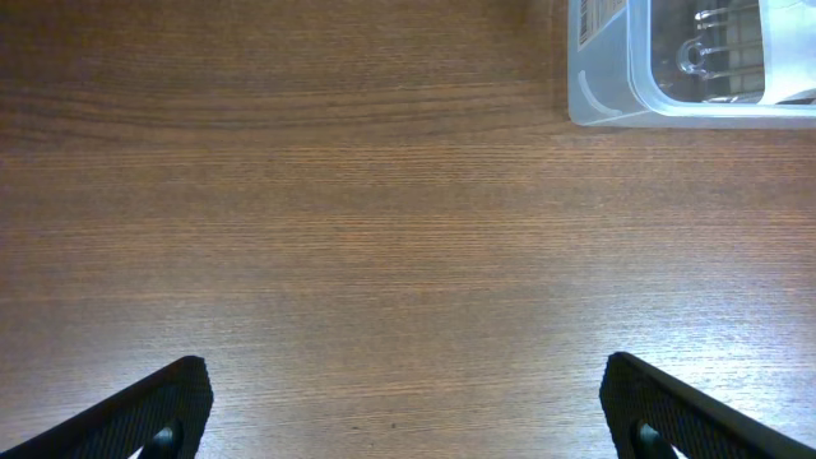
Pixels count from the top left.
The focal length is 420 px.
Input: Forward gap along the gripper's pointing direction between gripper tips and the container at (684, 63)? Answer in m.
Output: Roughly 0.221 metres ahead of the tips.
Input: Please tell me if, in the camera image, the end effector must shift up or down to be aimed at the container.
Output: That's a move up.
Input: Tell me the sideways distance I'd have to cover to line up with the container. Answer in m.
Output: Should be 0.181 metres to the right.
